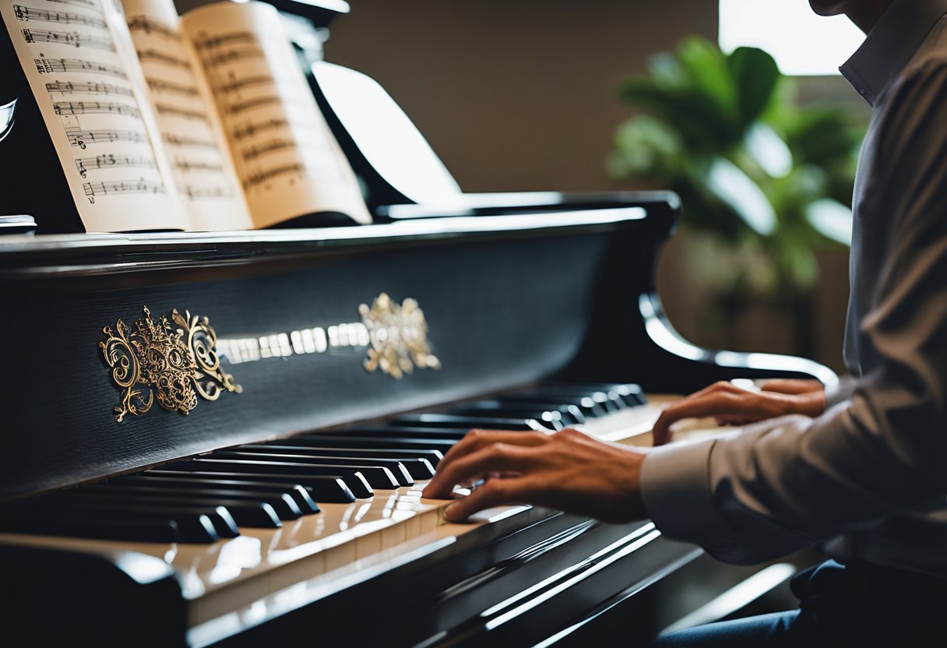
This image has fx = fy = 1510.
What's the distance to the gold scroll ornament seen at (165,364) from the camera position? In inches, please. 28.0 inches.
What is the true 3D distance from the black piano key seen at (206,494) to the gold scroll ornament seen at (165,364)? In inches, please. 4.0 inches.
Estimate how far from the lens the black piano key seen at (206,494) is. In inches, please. 24.8 inches.
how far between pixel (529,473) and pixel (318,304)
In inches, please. 9.7 inches.
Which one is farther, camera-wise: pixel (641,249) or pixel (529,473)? Pixel (641,249).
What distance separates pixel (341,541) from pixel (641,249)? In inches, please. 20.1 inches.
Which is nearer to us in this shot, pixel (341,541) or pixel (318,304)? Pixel (341,541).
